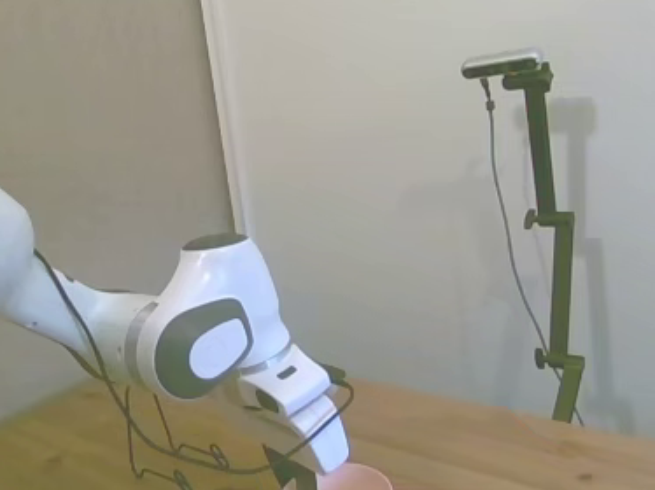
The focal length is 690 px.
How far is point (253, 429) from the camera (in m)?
0.79
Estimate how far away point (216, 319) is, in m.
0.63
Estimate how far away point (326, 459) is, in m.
0.69
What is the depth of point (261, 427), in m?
0.77
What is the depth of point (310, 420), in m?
0.68
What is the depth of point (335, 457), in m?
0.69
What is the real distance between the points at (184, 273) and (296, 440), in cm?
21.1
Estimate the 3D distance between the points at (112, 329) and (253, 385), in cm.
15.0
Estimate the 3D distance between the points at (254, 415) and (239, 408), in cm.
3.4
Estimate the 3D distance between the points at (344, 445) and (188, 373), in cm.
19.0
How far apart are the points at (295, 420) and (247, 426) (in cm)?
13.5
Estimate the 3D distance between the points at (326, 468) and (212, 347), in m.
0.18
